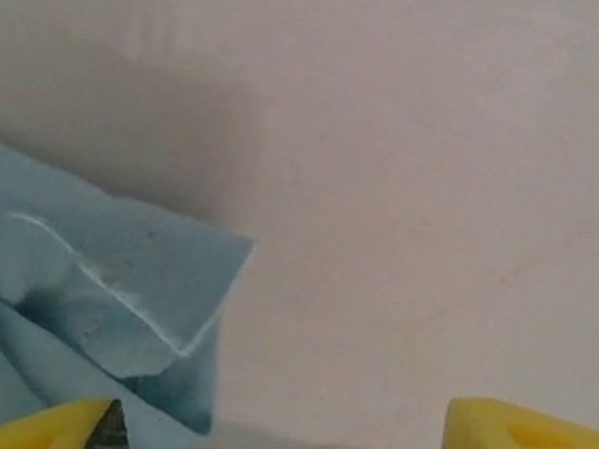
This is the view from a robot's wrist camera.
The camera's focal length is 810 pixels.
Identify the one closer to the camera: pixel (411, 380) or pixel (62, 343).
Answer: The closer one is pixel (62, 343).
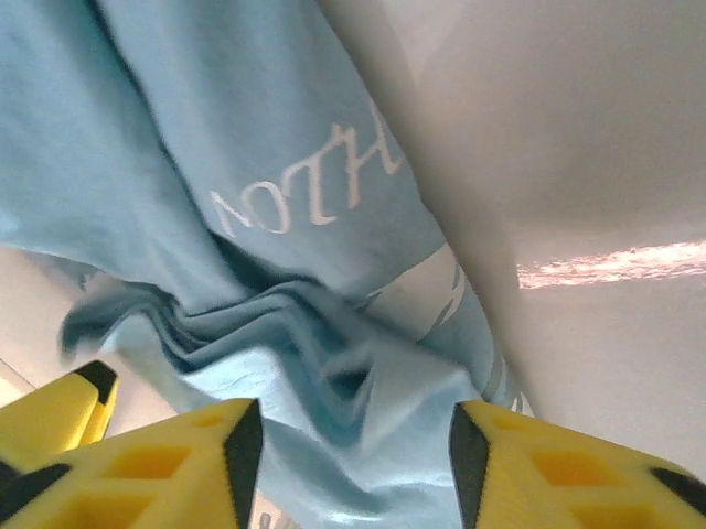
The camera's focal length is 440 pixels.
Identify the one closer to the camera: pixel (61, 498) or pixel (467, 249).
Answer: The closer one is pixel (61, 498).
